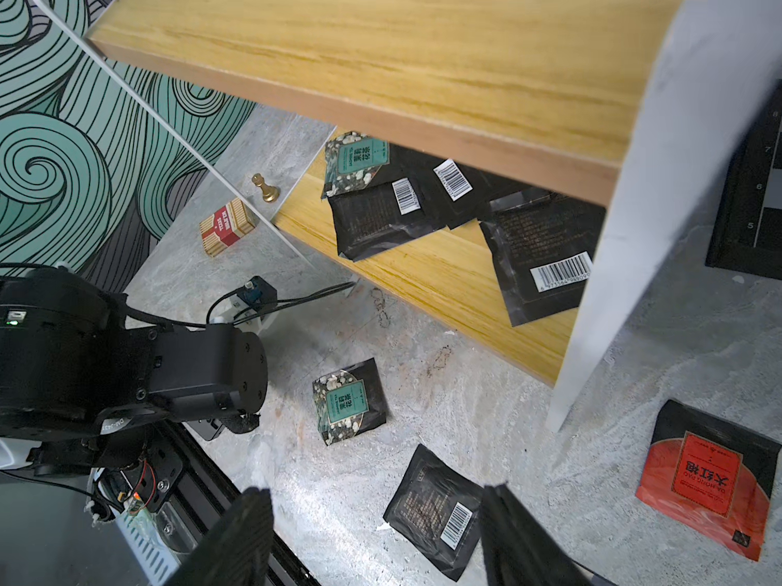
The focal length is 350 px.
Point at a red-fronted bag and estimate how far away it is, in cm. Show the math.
Pixel: (709, 470)
Edge pixels: (692, 527), (732, 423)
Size in the image = √((732 − 692)² + (527 − 423)²) = 111 px
Actual size ≈ 8.7 cm
Depth = focal length × actual size / size in the image = 350 × 8.7 / 111 = 27.4 cm
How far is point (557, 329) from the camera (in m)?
0.22
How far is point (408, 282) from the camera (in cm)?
26.3
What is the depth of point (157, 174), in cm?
66.0
